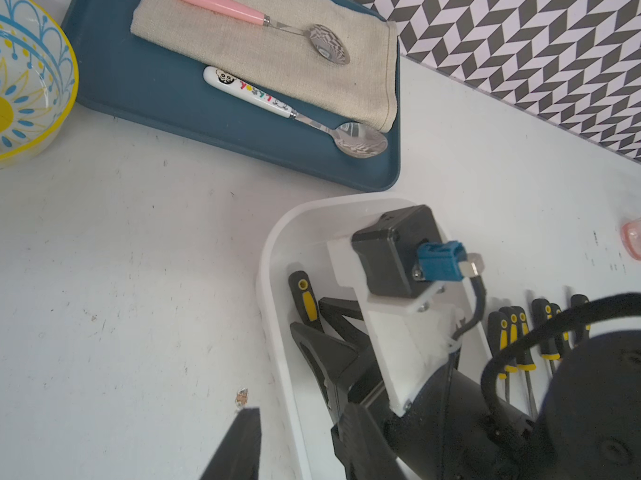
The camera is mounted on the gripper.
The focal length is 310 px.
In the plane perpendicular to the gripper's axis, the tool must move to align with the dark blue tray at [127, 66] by 0.136 m to the left and 0.084 m up.
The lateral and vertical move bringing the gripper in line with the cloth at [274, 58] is 0.004 m to the left and 0.090 m up.
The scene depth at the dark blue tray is 0.282 m.
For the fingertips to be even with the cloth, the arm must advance 0.303 m.
